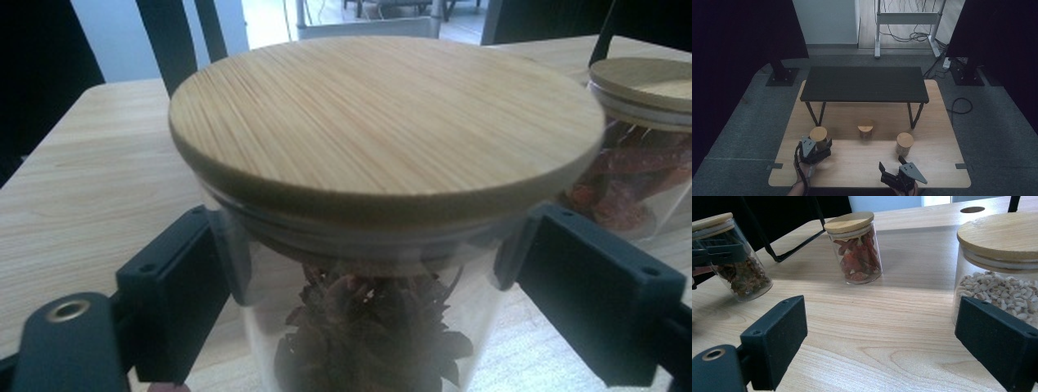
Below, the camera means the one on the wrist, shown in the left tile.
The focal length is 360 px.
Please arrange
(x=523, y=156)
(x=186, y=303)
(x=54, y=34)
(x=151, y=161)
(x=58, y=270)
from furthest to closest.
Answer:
(x=54, y=34) > (x=151, y=161) > (x=58, y=270) > (x=186, y=303) > (x=523, y=156)

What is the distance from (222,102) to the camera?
2.50 inches

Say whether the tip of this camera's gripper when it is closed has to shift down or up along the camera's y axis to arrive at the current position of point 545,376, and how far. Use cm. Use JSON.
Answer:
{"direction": "down", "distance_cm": 6.3}

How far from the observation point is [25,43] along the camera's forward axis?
3.356 ft

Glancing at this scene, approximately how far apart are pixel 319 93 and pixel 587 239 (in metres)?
0.060

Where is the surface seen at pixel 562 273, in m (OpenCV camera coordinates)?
(0.047, 0.017, 0.076)

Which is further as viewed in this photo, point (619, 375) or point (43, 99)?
point (43, 99)

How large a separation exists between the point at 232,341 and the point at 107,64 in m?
1.762

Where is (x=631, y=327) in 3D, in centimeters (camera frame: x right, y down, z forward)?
(5.0, 2.3, 6.2)

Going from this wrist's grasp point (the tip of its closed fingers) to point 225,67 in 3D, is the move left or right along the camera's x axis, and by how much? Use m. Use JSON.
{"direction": "left", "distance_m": 0.036}

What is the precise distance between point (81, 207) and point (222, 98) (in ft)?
0.866

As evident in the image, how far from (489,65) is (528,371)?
12.1 cm

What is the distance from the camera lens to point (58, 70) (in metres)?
1.097

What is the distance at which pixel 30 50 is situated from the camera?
3.399 ft

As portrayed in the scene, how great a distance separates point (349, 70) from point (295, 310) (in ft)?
0.166

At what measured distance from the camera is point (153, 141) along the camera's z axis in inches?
13.53

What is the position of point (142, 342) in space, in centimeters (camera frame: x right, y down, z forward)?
(-3.8, 2.7, 6.6)

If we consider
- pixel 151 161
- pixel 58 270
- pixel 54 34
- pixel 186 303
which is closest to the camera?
pixel 186 303

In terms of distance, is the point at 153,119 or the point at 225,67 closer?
the point at 225,67

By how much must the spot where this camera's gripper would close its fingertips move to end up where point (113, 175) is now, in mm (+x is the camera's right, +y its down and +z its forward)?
(-204, -25, 181)

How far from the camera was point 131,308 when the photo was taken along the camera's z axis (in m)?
0.064

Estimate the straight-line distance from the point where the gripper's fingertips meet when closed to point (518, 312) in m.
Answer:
0.094

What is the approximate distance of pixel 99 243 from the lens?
0.757ft

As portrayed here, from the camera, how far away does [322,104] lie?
63 millimetres

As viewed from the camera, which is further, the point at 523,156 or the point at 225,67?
the point at 225,67

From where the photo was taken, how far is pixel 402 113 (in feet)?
0.198
